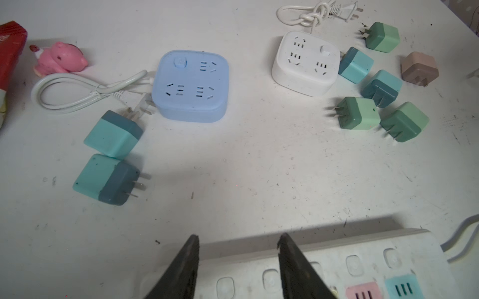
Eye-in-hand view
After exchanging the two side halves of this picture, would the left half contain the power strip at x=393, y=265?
yes
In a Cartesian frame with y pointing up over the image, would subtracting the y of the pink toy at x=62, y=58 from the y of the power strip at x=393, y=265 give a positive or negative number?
negative
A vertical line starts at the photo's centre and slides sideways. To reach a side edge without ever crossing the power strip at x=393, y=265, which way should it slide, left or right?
left
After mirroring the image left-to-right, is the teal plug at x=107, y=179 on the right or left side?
right
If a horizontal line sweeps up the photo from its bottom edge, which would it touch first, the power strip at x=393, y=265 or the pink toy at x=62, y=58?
the power strip
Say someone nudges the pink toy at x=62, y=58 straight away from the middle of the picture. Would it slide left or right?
left
